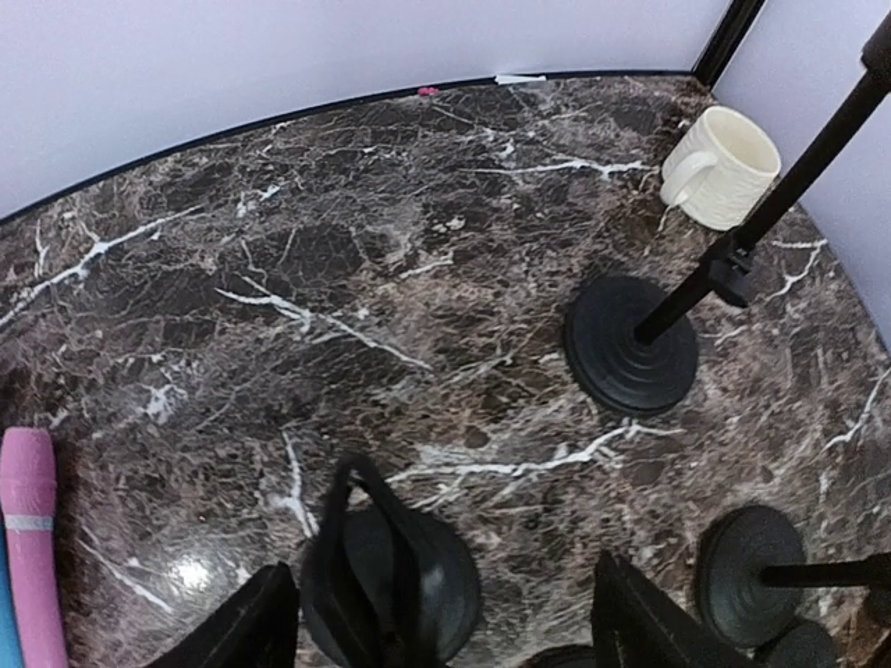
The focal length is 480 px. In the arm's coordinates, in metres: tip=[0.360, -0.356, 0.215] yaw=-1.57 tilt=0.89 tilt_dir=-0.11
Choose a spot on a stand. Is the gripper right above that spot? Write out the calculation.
Stand: at (632, 358)
Spot straight below the gripper: (402, 568)
Gap right in the picture ≈ 0.161 m
Gap up in the picture ≈ 0.135 m
Picture right, in the arm's axes = (cos(yaw), sin(yaw)) = (cos(-1.57), sin(-1.57)) = (0.001, -1.000)
Picture up, in the arm's axes = (-sin(yaw), cos(yaw)) = (1.000, 0.001)
Move = gap right × picture right + gap up × picture up = 0.161 × (0.001, -1.000) + 0.135 × (1.000, 0.001) = (0.135, -0.161) m
Goal = tip + move = (0.360, -0.356) + (0.135, -0.161) = (0.495, -0.517) m
Length of the move = √(0.135² + (-0.161)²) = 0.210 m
Lined up (within 0.02 m)? 0.210 ≥ 0.02, so no
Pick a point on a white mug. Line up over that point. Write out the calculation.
White mug: at (721, 166)
Spot straight below the gripper: (402, 568)
Gap right in the picture ≈ 0.268 m
Gap up in the picture ≈ 0.295 m
Picture right, in the arm's axes = (cos(yaw), sin(yaw)) = (cos(-1.57), sin(-1.57)) = (0.001, -1.000)
Picture up, in the arm's axes = (-sin(yaw), cos(yaw)) = (1.000, 0.001)
Move = gap right × picture right + gap up × picture up = 0.268 × (0.001, -1.000) + 0.295 × (1.000, 0.001) = (0.295, -0.268) m
Goal = tip + move = (0.360, -0.356) + (0.295, -0.268) = (0.655, -0.624) m
Length of the move = √(0.295² + (-0.268)²) = 0.399 m
Already lined up (within 0.02 m)? 0.399 ≥ 0.02, so no
